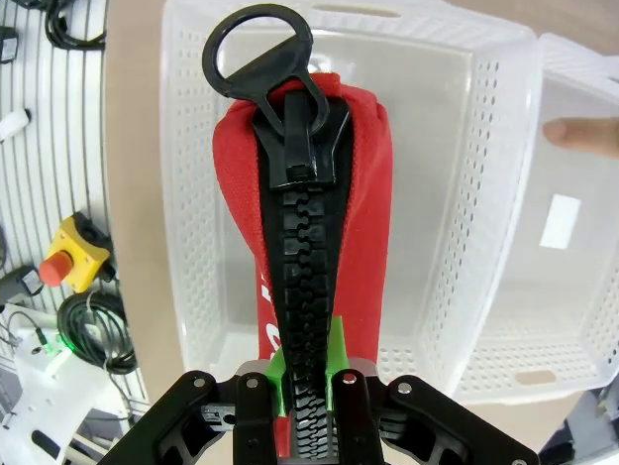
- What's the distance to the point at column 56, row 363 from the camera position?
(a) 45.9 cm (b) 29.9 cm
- (a) 45.9 cm
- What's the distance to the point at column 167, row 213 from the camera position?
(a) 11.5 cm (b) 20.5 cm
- (b) 20.5 cm
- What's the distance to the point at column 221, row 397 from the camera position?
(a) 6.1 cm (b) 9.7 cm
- (b) 9.7 cm
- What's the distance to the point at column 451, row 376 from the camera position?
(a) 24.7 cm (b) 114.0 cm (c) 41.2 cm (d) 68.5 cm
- (a) 24.7 cm
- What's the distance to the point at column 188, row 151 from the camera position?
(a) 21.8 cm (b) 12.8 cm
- (a) 21.8 cm
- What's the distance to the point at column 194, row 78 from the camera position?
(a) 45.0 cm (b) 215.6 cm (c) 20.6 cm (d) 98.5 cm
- (c) 20.6 cm
